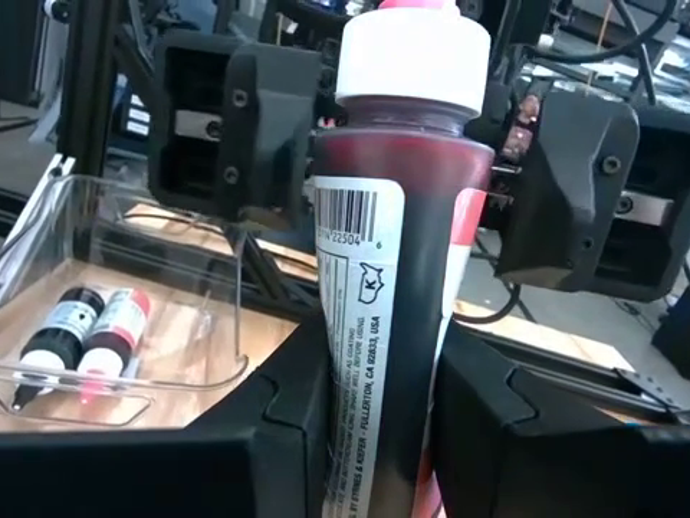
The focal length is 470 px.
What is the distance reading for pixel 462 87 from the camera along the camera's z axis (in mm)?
77

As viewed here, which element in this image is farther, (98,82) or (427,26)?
(98,82)

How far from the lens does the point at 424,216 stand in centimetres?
7.8

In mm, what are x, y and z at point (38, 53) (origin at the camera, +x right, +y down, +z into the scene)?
(-2192, -1463, 3263)

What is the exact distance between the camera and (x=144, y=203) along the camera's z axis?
47.0cm

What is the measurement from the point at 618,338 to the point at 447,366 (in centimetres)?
355.8

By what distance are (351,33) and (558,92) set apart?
0.09 metres

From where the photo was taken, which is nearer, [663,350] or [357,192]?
[357,192]

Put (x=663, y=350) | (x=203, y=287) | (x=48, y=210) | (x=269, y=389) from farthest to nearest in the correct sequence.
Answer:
(x=663, y=350) > (x=203, y=287) > (x=48, y=210) > (x=269, y=389)

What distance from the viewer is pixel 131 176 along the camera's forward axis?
0.46 meters

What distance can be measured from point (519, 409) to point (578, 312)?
11.860ft

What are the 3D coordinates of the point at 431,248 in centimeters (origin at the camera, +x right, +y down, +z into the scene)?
(1.5, -0.2, 7.9)

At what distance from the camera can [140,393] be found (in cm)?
23.1

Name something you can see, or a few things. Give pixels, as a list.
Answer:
- clear container [95,338]

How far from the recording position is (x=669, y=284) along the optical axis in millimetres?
156

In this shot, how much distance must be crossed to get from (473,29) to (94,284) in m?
0.47

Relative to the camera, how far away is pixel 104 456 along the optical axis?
0.113ft

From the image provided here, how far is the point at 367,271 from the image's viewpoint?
8.0 centimetres
